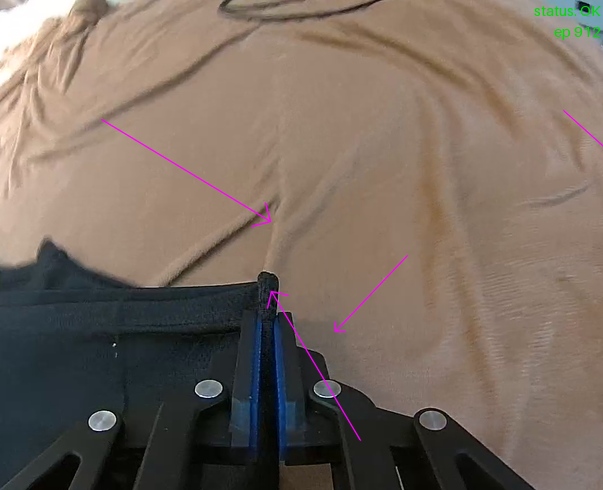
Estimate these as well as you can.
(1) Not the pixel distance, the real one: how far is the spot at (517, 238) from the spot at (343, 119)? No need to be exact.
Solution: Roughly 11 cm in a straight line.
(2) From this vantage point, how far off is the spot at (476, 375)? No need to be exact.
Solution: It's roughly 11 cm from the lens.
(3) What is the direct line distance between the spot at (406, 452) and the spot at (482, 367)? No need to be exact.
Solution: It comes to 6 cm.
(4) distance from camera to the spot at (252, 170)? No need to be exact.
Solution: It's 19 cm away.
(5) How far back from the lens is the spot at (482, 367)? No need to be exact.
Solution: 11 cm or so.
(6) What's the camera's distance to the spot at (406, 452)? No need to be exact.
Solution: Its depth is about 7 cm.
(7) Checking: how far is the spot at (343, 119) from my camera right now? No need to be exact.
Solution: Roughly 19 cm from the viewpoint.
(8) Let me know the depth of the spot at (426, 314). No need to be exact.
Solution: The spot at (426, 314) sits about 13 cm away.
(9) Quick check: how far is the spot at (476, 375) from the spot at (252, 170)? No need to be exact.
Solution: Estimated: 14 cm.
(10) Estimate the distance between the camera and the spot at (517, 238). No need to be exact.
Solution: Roughly 14 cm.
